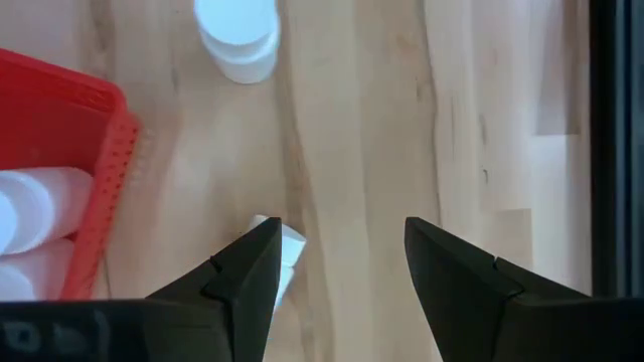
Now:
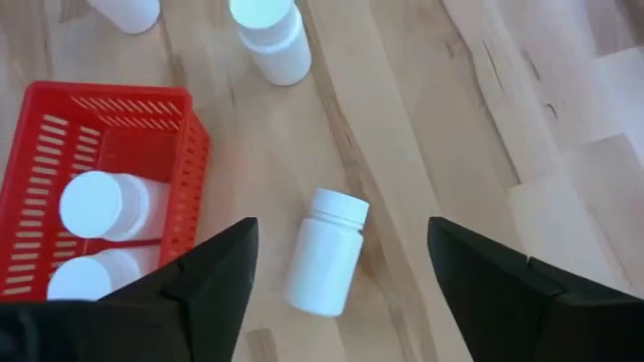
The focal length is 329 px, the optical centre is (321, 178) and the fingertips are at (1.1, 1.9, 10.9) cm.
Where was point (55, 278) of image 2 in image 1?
out of view
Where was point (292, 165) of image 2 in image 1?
[232, 177]
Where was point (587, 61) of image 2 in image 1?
[526, 138]
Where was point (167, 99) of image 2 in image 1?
[96, 91]
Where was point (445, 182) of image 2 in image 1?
[379, 225]
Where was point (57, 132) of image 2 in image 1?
out of view
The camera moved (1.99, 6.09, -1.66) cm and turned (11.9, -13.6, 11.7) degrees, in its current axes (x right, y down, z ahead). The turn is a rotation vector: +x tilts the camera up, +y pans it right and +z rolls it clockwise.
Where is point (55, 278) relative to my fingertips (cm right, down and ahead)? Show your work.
Same point in image 1: out of view, so can't triangulate
Depth by eye ≈ 16.8 cm
Right of the camera ≈ -13.8 cm
Down from the camera ≈ 5.2 cm
Offset = (right, down, depth) - fingertips = (-13.8, 5.2, 16.8) - (1.1, 1.9, 10.9) = (-14.9, 3.3, 5.9) cm
Between the fingers? no
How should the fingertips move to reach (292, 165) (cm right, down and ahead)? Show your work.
Same point in image 1: (232, 177)
Lens distortion: small
Without the rotation = (232, 177) rotated by (-11.9, 13.6, -11.7) degrees = (319, 255)
Shift in y = 255 - 165 = 90 px
Pixels from centre = 255 - 178 = 77 px
Depth = (focal length * move down - pixels from centre * move ahead) / shift = (329 * 6.09 - 77 * (-1.66)) / 90 = (2003.61 - (-127.82)) / 90 = 2131.43 / 90 = 23.7 cm
Right of the camera = (x - centre x) * depth / focal length = (292 - 321) * 23.7 / 329 = -2.1 cm
Down from the camera = (y - centre y) * depth / focal length = (165 - 178) * 23.7 / 329 = -0.9 cm
Offset = (right, down, depth) - fingertips = (-2.1, -0.9, 23.7) - (1.1, 1.9, 10.9) = (-3.2, -2.8, 12.8) cm
Between the fingers? no
